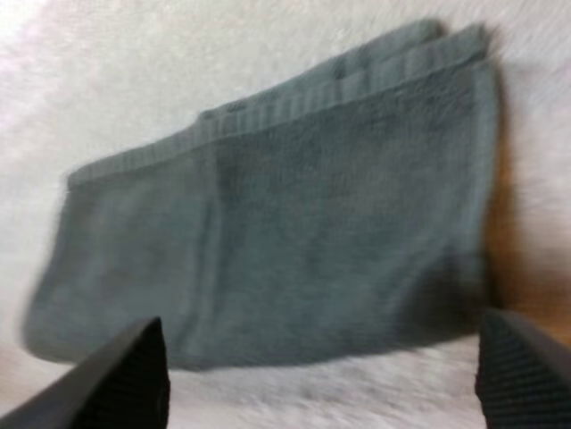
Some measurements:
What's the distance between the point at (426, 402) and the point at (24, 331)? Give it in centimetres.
31.5

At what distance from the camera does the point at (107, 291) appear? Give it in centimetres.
35.9

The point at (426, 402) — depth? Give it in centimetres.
22.3

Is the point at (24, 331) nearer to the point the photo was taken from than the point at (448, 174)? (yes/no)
no

